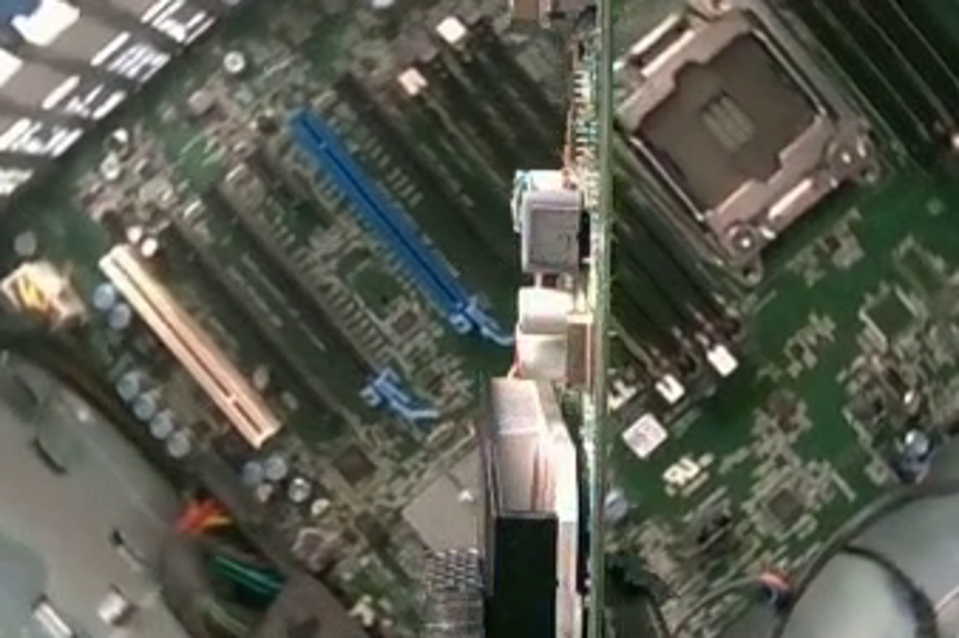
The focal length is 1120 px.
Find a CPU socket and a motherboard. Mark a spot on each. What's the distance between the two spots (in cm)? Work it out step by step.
CPU socket: pixel (736, 117), depth ≈ 40.0 cm
Motherboard: pixel (863, 239), depth ≈ 40.3 cm
Offset in the image plane ≈ 6.4 cm
Depth offset = 40.3 - 40.0 = 0.3 cm
Total distance = √(offset in the image plane² + depth offset²) = √(6.4² + 0.3²) = 6.4 cm
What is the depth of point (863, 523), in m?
0.404
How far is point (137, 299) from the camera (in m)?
0.388
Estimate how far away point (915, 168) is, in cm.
40.2
